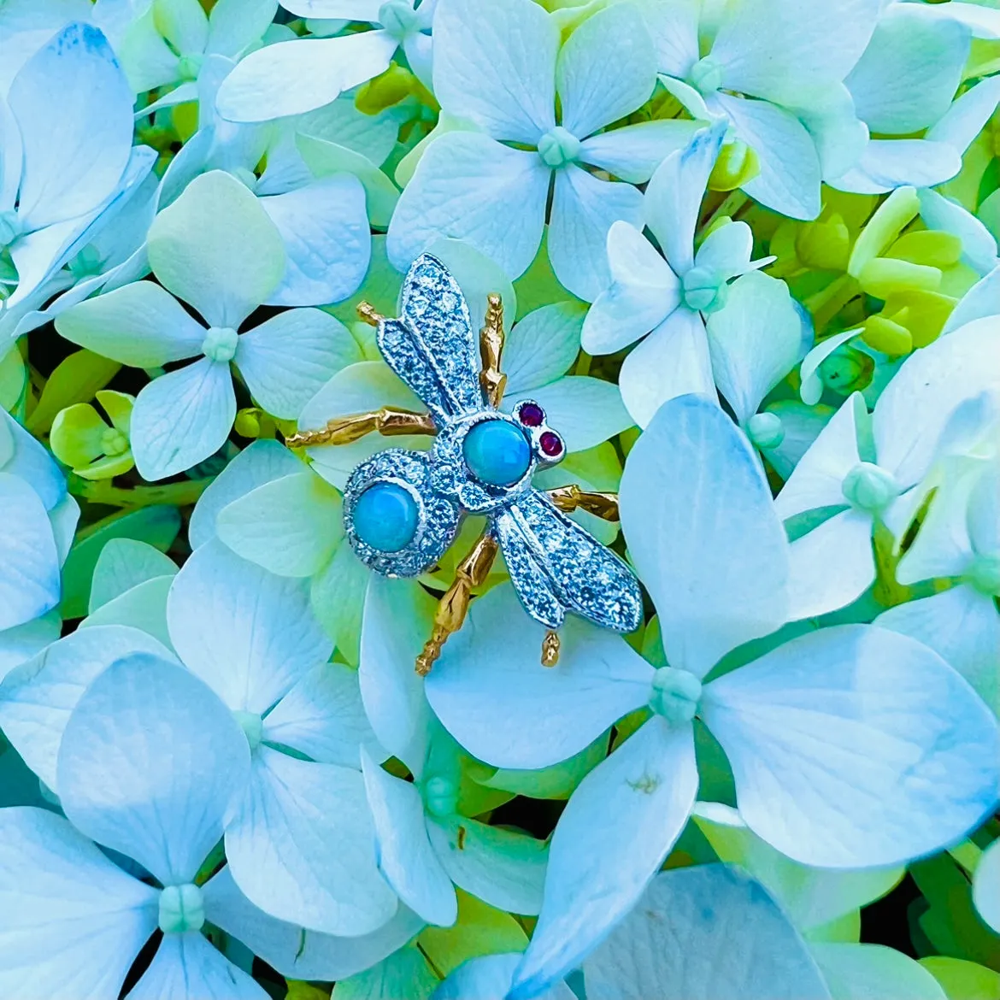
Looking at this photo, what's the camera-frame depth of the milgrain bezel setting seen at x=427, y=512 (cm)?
Approx. 13.4 cm.
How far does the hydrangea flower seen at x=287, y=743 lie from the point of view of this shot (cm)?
Approx. 13.3 cm.
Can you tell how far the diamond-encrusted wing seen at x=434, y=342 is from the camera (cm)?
Approx. 13.6 cm.
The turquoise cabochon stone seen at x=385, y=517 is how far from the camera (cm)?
Approx. 13.0 cm.
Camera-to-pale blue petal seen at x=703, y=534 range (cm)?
Approx. 12.2 cm.
